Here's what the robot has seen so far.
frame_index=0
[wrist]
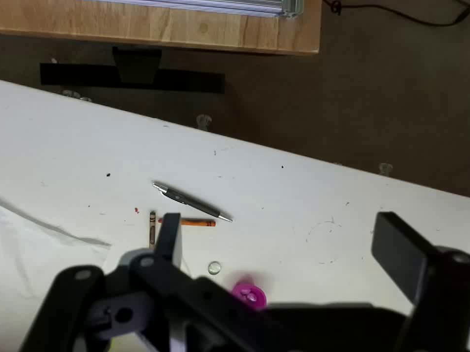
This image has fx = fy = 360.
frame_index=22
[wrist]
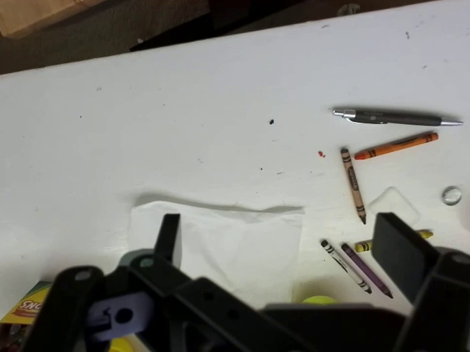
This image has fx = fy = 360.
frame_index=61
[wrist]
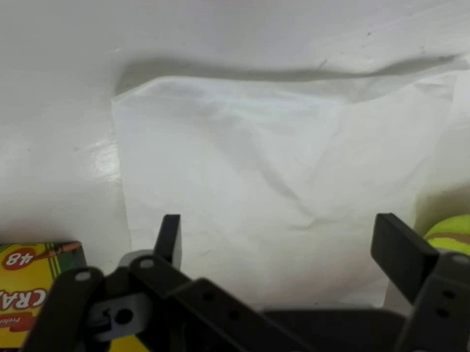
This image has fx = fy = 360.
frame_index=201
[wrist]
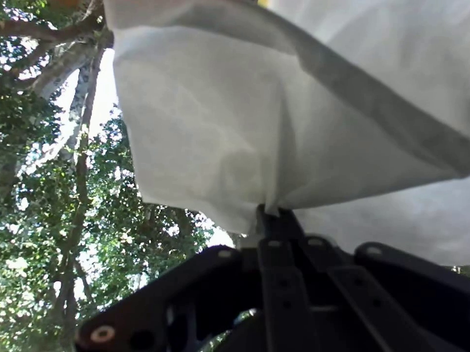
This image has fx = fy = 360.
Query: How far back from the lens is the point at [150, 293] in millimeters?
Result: 98 millimetres
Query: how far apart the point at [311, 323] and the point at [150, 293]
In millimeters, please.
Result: 44 millimetres
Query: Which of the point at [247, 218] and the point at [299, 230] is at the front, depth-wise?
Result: the point at [299, 230]
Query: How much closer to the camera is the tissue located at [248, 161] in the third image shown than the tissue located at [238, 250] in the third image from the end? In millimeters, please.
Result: 196 millimetres
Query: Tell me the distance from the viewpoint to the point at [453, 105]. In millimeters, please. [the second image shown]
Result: 399 millimetres
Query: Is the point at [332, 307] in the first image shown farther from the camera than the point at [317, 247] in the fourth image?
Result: no
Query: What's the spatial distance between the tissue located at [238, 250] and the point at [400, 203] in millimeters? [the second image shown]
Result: 194 millimetres
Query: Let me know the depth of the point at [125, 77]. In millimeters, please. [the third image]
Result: 202 millimetres
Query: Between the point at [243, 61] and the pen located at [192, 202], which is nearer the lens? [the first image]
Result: the pen located at [192, 202]
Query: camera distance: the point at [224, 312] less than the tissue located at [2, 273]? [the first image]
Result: yes
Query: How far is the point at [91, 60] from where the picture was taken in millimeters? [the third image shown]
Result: 196 millimetres
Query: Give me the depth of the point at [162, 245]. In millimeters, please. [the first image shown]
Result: 127 millimetres
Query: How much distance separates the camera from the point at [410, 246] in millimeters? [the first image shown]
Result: 135 millimetres
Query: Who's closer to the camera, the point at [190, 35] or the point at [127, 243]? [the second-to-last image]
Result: the point at [190, 35]
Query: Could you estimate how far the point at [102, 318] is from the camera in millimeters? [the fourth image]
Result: 88 millimetres
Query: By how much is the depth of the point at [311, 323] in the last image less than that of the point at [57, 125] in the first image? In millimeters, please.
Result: 410 millimetres
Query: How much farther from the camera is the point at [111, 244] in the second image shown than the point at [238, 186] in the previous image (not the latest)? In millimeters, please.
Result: 185 millimetres
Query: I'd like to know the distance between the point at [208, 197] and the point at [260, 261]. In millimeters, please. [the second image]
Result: 101 millimetres
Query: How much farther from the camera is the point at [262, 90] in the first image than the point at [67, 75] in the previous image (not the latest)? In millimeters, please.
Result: 1192 millimetres
